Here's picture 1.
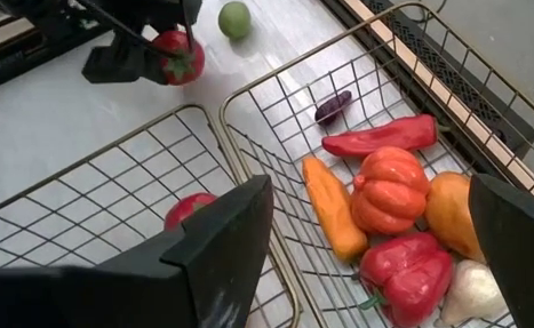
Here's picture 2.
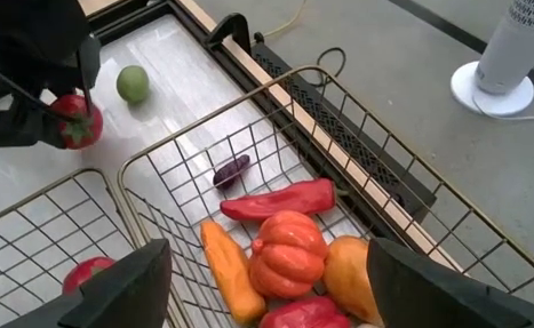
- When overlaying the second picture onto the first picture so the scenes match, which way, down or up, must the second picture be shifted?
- up
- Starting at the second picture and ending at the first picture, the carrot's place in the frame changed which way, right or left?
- right
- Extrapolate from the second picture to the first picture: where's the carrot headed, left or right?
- right
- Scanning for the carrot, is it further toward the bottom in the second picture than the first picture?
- yes
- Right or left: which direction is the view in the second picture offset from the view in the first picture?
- right
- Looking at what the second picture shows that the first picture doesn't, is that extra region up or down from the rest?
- up
